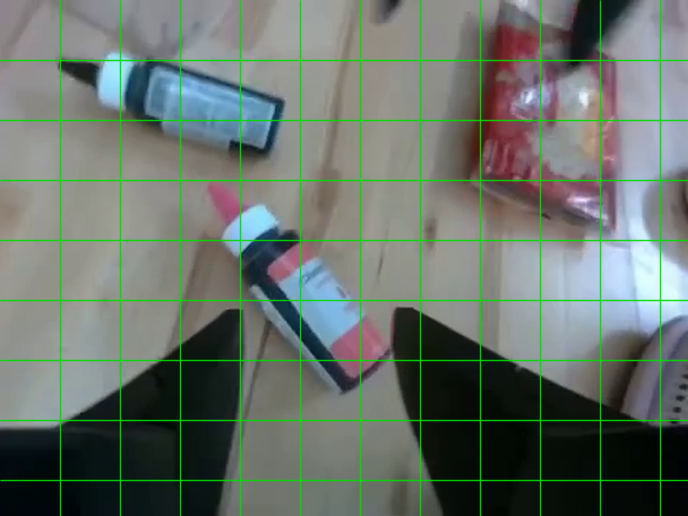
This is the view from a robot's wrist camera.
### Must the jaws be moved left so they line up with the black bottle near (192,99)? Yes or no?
Yes

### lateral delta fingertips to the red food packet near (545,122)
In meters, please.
right 0.159

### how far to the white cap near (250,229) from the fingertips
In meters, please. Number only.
0.118

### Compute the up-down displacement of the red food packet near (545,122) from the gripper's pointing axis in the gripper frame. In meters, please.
up 0.030

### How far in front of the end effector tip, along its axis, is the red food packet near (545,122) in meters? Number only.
0.218

